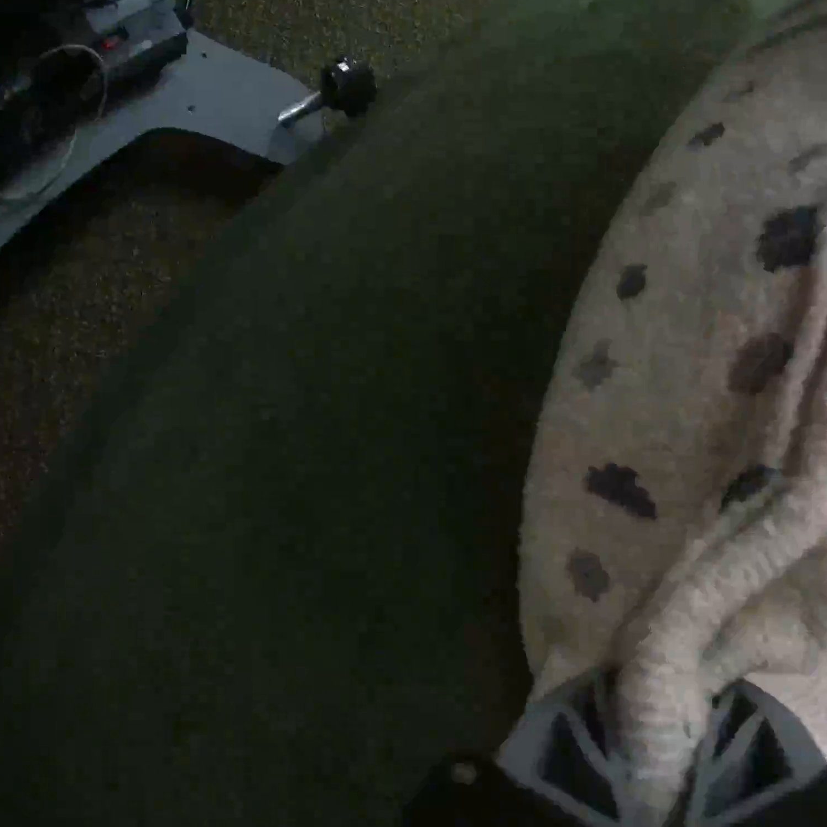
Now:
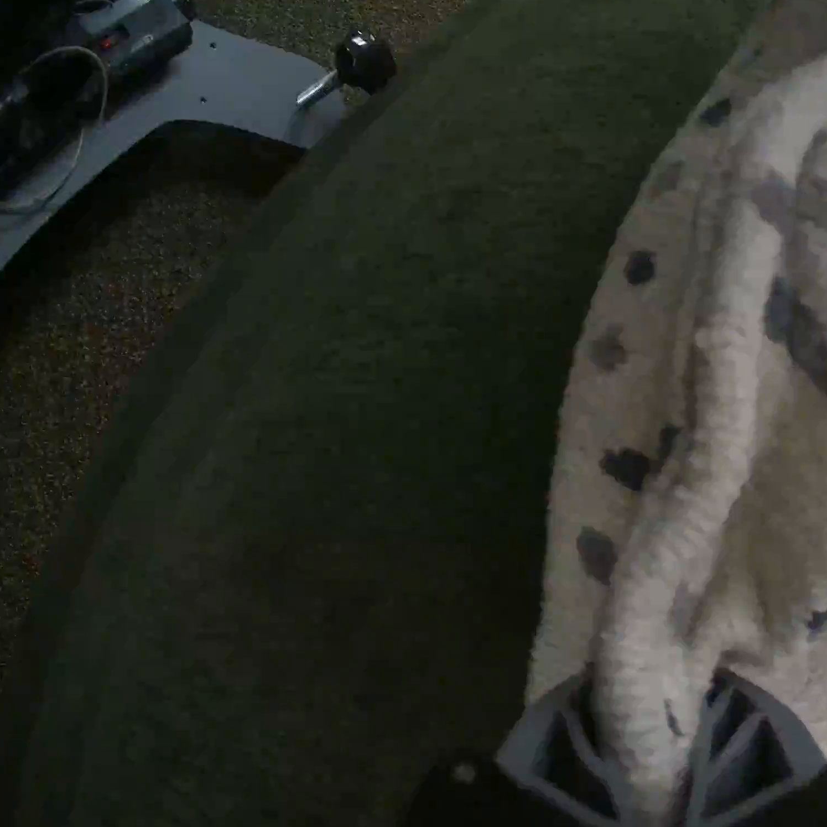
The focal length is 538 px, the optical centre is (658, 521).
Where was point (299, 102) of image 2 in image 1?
[280, 119]
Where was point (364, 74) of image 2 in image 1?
[346, 98]
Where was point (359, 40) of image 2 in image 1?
[343, 65]
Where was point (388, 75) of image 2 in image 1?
[368, 101]
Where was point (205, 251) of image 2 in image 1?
[177, 257]
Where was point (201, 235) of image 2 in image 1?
[174, 240]
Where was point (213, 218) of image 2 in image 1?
[188, 224]
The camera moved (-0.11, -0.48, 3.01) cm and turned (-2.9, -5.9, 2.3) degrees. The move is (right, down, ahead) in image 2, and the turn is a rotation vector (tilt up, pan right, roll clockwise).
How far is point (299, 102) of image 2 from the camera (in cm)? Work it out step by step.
Match in image 1: (280, 119)
Lens distortion: too large to triangulate
Estimated depth ≈ 40.5 cm
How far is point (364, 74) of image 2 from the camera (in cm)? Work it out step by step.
Match in image 1: (346, 98)
Lens distortion: too large to triangulate
Estimated depth ≈ 38.1 cm
